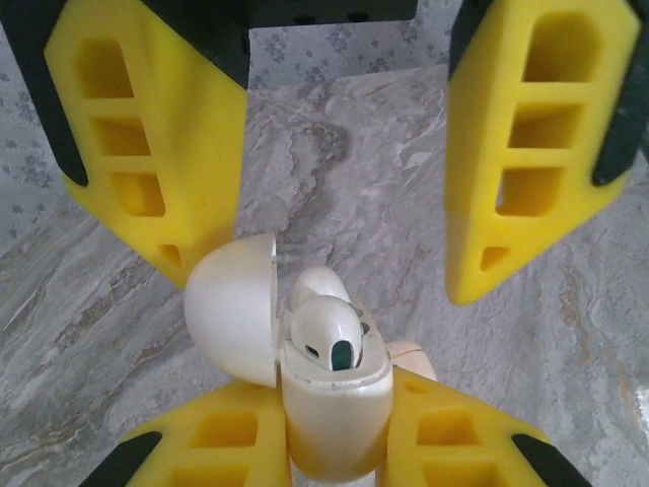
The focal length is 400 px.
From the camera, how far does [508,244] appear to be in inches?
2.99

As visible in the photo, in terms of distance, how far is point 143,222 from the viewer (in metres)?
0.083

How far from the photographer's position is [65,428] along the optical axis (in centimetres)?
30.0

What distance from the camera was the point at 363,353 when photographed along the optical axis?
69 millimetres

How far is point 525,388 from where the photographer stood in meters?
0.244

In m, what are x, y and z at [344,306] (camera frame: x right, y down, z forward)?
(0.003, 0.011, 0.070)

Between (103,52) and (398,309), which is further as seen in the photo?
(398,309)

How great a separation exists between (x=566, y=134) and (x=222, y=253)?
0.216ft

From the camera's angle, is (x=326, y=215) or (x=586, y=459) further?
(x=326, y=215)

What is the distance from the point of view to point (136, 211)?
85 mm

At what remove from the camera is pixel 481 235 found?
0.249 feet

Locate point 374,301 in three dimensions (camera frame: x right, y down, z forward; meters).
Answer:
(0.036, 0.046, 0.315)

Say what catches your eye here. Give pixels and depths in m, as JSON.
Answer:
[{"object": "charging case", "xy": [336, 416], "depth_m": 0.062}, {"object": "lid", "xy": [234, 309], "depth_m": 0.066}]

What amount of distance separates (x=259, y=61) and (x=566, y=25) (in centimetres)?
73.9

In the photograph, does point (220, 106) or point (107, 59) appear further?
point (220, 106)

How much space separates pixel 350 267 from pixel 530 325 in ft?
0.477

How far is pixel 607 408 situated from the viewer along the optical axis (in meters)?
0.226

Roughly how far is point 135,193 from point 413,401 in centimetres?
7.0
